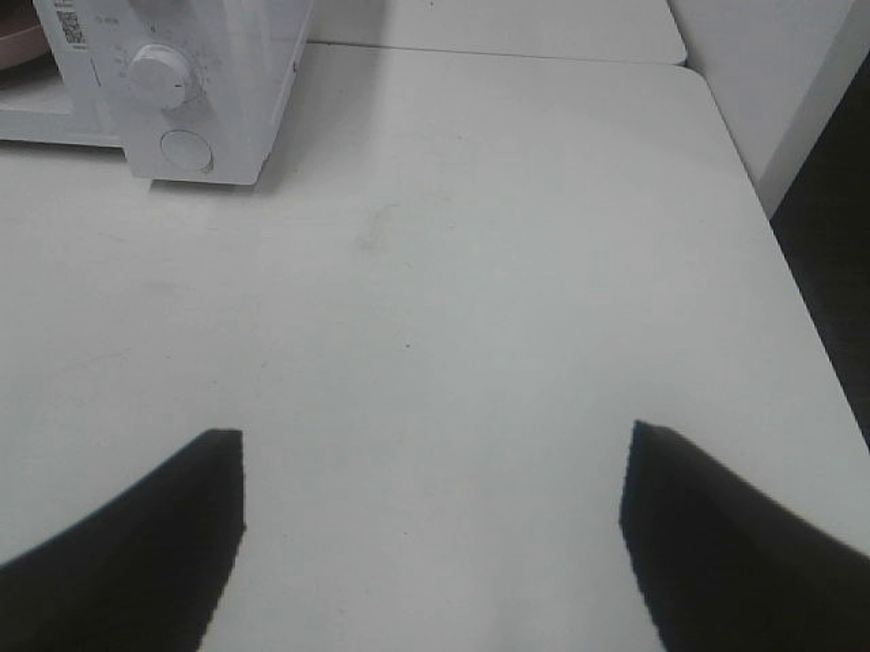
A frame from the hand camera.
Input: What direction, left or right, puts the gripper in line with the microwave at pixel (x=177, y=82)?
Output: Left.
Input: Which way, up or down in its own camera frame, should the end effector shift to point directly at the microwave?
Output: Up.
